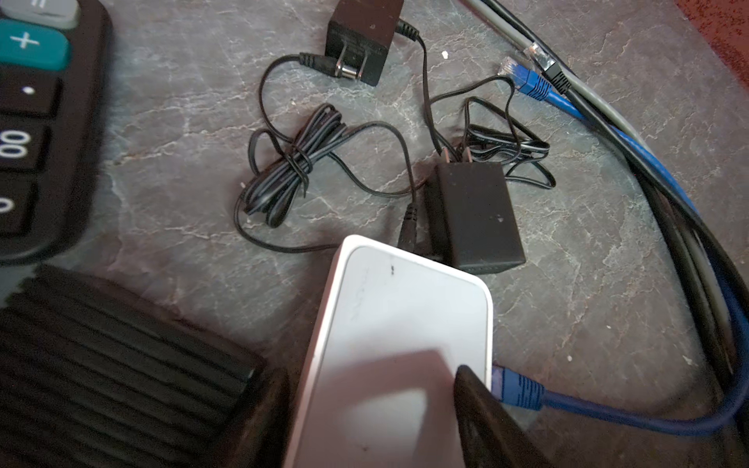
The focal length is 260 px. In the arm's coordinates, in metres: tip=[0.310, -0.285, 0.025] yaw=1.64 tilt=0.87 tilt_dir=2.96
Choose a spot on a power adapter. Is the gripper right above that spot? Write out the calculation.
Power adapter: pixel (474, 233)
Going straight down, the gripper lands at: (369, 384)
Error right in the picture ≈ 0.047 m
Error up in the picture ≈ 0.056 m
Picture right, in the arm's axes = (cos(yaw), sin(yaw)) = (cos(1.64), sin(1.64)) = (-0.069, 0.998)
Picture up, in the arm's axes = (-sin(yaw), cos(yaw)) = (-0.998, -0.069)
Move = error right × picture right + error up × picture up = 0.047 × (-0.069, 0.998) + 0.056 × (-0.998, -0.069) = (-0.059, 0.043) m
New position = tip + move = (0.310, -0.285) + (-0.059, 0.043) = (0.251, -0.242) m
Length of the move = √((-0.059)² + 0.043²) = 0.073 m
Lined up (within 0.02 m)? 0.073 ≥ 0.02, so no
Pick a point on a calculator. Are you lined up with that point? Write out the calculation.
Calculator: pixel (63, 116)
Going straight down, the gripper lands at: (369, 384)
Error right in the picture ≈ -0.118 m
Error up in the picture ≈ 0.090 m
Picture right, in the arm's axes = (cos(yaw), sin(yaw)) = (cos(1.64), sin(1.64)) = (-0.069, 0.998)
Picture up, in the arm's axes = (-sin(yaw), cos(yaw)) = (-0.998, -0.069)
Move = error right × picture right + error up × picture up = -0.118 × (-0.069, 0.998) + 0.090 × (-0.998, -0.069) = (-0.082, -0.124) m
New position = tip + move = (0.310, -0.285) + (-0.082, -0.124) = (0.228, -0.409) m
Length of the move = √((-0.082)² + (-0.124)²) = 0.149 m
Lined up (within 0.02 m)? 0.149 ≥ 0.02, so no
